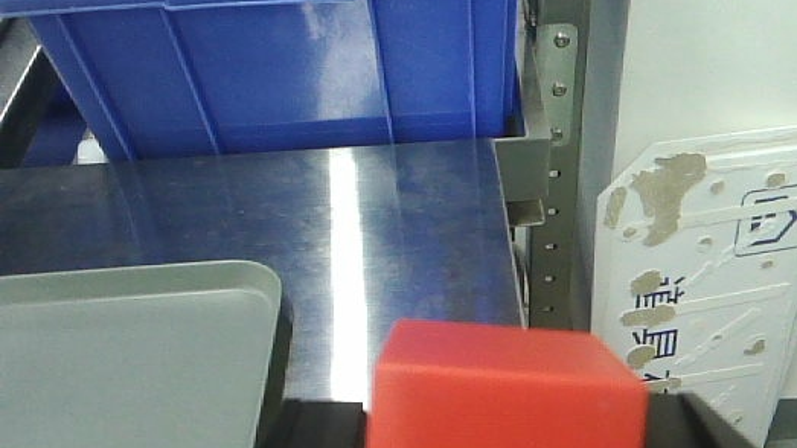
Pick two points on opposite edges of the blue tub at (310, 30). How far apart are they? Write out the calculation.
Physical size: about 31.5 cm
Edge pixels: (35, 30), (514, 30)
Size in the image = 514 - 35 = 479 px
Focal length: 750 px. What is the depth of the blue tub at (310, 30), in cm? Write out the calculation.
Distance from the camera = focal length * physical size / size in the image = 750 * 31.5 / 479 = 49.3 cm
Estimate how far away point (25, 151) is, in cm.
65.6
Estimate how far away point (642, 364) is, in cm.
107.8
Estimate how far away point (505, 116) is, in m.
0.598
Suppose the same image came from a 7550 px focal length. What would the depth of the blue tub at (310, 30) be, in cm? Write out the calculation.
Distance from the camera = focal length * physical size / size in the image = 7550 * 31.5 / 479 = 496.5 cm
